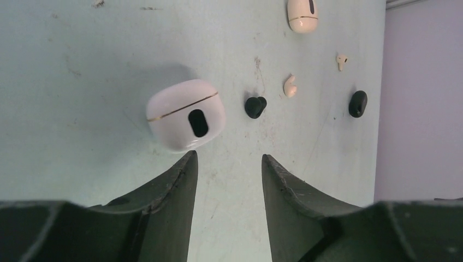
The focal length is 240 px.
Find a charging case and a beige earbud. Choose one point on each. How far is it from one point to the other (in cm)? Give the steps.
Charging case: pixel (185, 110), depth: about 15.4 cm
Beige earbud: pixel (290, 88), depth: about 28.2 cm
Offset across the image: about 10.6 cm
Depth offset = 28.2 - 15.4 = 12.8 cm
Straight-line distance = sqrt(offset across the image^2 + depth offset^2) = sqrt(10.6^2 + 12.8^2) = 16.6 cm
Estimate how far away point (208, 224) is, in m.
0.203
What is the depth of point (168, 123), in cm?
14.7
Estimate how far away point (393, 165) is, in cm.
68.7
